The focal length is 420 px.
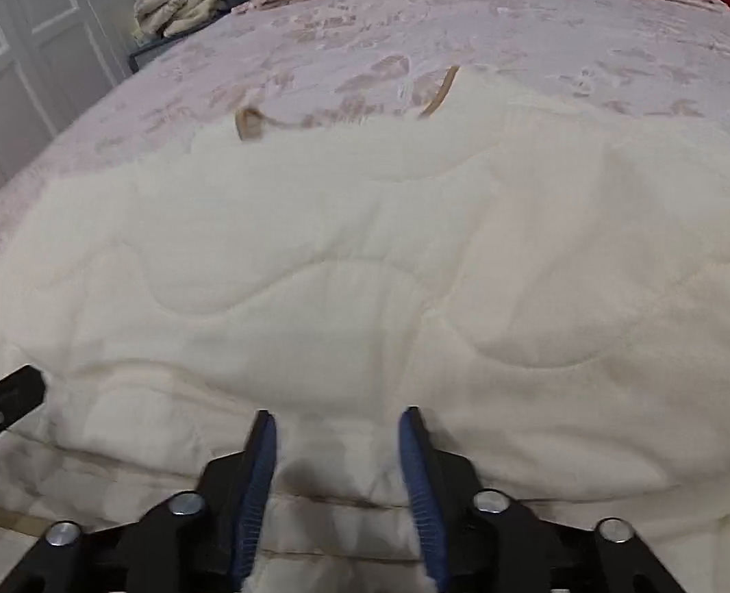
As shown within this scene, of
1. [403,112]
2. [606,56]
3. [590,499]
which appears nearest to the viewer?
[590,499]

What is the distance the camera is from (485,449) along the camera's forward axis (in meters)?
0.12

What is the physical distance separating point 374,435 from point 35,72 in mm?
1621

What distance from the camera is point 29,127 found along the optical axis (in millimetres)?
1000

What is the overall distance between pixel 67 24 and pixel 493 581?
1.85 meters

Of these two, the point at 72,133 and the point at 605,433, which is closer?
the point at 605,433

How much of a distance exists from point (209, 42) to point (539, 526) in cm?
103.9

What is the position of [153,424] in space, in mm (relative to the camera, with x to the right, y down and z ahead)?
(-84, 51, 150)

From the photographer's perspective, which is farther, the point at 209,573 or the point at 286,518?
the point at 286,518

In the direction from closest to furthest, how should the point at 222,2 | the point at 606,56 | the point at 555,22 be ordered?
the point at 606,56 < the point at 555,22 < the point at 222,2

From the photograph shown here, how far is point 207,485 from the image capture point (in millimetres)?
80

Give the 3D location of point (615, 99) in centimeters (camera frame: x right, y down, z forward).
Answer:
(22.1, -17.3, 29.5)

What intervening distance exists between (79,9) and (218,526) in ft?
6.18

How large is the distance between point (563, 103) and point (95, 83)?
170.9 cm

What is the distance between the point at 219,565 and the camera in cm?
6.0

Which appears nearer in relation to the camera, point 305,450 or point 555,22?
point 305,450

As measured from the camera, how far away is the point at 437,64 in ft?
1.30

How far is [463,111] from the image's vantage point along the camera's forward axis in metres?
0.25

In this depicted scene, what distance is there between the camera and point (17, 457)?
15.3 cm

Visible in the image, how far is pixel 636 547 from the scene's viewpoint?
57mm

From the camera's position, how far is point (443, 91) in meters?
0.28

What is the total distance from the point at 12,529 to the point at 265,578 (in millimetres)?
135

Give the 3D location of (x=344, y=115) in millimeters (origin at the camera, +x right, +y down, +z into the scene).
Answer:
(-16, -156, 343)
